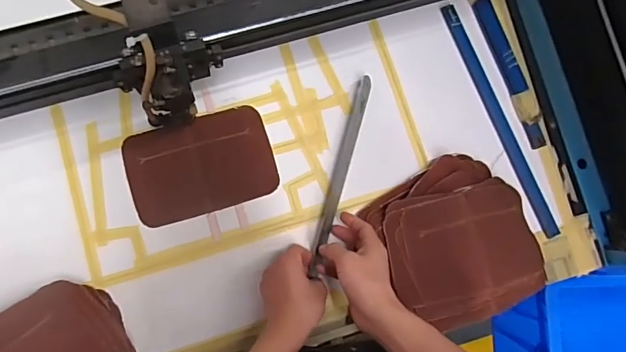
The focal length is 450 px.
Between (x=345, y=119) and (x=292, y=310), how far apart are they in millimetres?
275

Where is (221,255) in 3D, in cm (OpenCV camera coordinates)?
(-12.6, 10.8, 59.0)

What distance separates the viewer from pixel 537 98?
2.218ft

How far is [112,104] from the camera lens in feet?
1.937

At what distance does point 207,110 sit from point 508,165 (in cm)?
42.9

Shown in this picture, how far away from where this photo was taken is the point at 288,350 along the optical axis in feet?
1.568

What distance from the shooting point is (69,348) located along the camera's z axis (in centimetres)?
50.3

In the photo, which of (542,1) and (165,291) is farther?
(542,1)

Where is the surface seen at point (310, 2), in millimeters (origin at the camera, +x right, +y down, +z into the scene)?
(-5, -185, 490)

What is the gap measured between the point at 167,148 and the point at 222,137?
76mm

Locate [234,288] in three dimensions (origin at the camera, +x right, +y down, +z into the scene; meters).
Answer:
(-0.108, 0.153, 0.589)

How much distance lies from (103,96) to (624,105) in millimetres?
677

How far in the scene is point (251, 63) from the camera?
0.628 m

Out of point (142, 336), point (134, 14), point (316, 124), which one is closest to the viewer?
point (134, 14)

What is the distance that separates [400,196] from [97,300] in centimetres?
41.9

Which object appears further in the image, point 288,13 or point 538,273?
point 538,273

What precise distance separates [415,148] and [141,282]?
41.9 centimetres

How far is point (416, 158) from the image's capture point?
64.4 cm

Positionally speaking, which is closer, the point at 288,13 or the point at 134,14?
the point at 134,14

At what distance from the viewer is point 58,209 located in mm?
565

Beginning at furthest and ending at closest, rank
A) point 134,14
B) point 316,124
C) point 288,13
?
point 316,124 > point 288,13 > point 134,14

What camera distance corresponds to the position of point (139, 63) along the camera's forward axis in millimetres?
437

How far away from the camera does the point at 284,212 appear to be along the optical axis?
1.999ft
